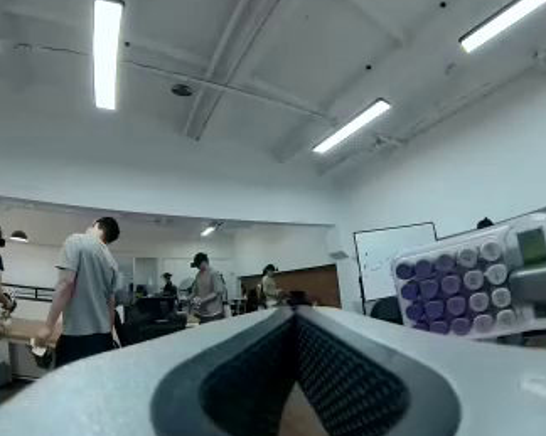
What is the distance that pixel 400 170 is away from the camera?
3.594m

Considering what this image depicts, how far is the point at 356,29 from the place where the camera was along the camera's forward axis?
2.016 m

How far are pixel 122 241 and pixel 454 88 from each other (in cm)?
655.2

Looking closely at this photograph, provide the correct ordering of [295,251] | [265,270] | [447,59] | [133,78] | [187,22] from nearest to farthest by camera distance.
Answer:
[187,22]
[447,59]
[133,78]
[265,270]
[295,251]

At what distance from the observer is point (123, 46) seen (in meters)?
2.097

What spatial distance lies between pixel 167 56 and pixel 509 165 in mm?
4091

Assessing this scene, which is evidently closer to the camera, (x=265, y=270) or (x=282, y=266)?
(x=265, y=270)

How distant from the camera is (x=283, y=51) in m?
2.313

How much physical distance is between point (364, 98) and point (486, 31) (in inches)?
66.96

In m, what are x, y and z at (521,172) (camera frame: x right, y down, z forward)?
(2.826, -0.440, 2.132)

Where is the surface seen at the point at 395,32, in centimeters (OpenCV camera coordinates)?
(116.9, -176.4, 190.0)

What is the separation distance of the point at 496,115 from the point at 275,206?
338.5 cm

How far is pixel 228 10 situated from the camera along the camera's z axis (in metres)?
1.873

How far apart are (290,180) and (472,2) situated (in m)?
3.542

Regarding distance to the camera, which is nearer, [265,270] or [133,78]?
[133,78]

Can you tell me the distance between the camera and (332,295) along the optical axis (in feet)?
15.938

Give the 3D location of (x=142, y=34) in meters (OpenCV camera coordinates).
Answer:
(-1.337, -1.790, 2.006)

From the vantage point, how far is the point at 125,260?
16.934 ft

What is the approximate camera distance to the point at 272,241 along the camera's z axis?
650.2 cm

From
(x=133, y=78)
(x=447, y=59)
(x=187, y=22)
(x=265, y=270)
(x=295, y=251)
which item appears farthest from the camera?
(x=295, y=251)

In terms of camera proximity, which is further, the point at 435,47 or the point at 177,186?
the point at 177,186

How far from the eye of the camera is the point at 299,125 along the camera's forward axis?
3619mm

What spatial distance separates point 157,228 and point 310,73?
4.682 metres
